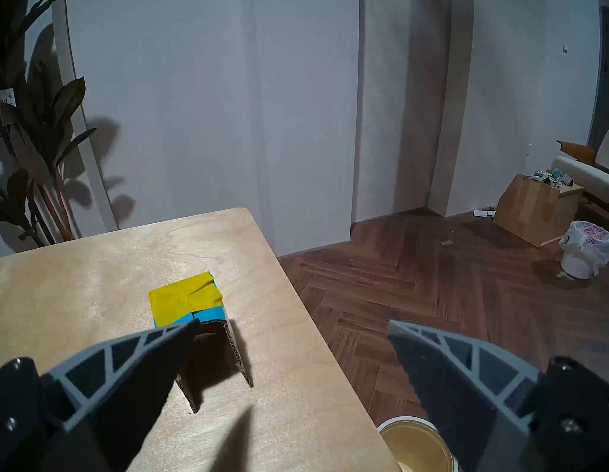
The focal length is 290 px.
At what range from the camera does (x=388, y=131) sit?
180.4 cm

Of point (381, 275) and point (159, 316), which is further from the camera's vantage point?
point (381, 275)

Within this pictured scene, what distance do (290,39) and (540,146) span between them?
2688 mm

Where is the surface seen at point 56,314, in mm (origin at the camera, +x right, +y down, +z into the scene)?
(-240, 75, 241)

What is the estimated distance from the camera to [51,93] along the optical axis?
2.983ft

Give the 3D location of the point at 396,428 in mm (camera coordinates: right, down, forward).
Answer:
(227, 471, 653)

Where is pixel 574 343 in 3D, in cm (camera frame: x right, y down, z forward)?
(115.2, 44.8, 102.1)

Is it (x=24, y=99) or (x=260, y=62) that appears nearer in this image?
(x=24, y=99)

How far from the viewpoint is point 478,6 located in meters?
1.423

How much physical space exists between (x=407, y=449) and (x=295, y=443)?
0.754m

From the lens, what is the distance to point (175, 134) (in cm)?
135.4

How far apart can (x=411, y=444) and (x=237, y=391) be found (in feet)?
2.414

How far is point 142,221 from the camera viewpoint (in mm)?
1475

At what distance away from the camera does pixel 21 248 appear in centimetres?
111.0

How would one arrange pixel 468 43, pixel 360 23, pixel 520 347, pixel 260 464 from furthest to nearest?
1. pixel 468 43
2. pixel 360 23
3. pixel 520 347
4. pixel 260 464

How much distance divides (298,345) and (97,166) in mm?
1483

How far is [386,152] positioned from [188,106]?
1219 millimetres

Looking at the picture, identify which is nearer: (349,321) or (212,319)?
(212,319)

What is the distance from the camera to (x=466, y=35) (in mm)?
1536

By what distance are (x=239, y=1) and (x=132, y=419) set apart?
1.604 metres

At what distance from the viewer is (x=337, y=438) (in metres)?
0.156

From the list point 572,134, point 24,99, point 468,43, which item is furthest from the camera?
point 572,134

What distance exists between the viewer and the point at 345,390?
0.183m
